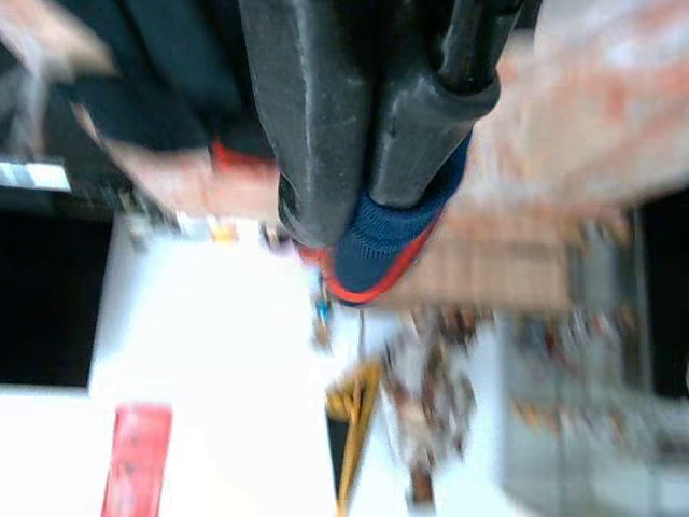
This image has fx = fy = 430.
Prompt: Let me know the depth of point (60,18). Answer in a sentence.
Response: Judging by eye, point (60,18) is 33.2 cm from the camera.

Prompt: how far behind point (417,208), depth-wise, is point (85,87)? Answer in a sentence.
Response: From the camera, point (85,87) is more distant than point (417,208) by 31.9 cm.

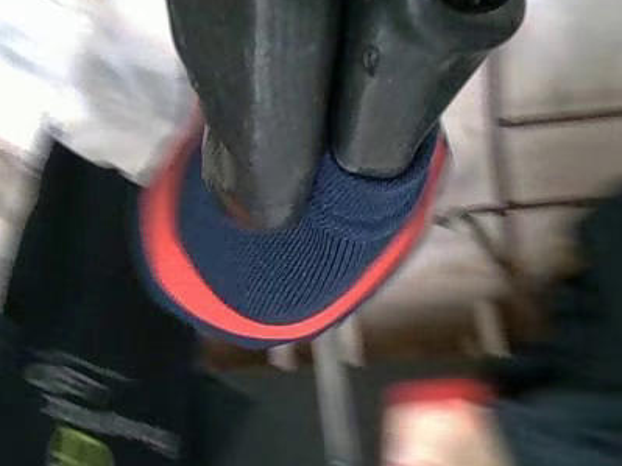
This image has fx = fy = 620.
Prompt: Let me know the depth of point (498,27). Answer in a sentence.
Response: Judging by eye, point (498,27) is 7.3 cm from the camera.

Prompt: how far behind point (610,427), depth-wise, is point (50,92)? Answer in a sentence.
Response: From the camera, point (50,92) is more distant than point (610,427) by 69.1 cm.

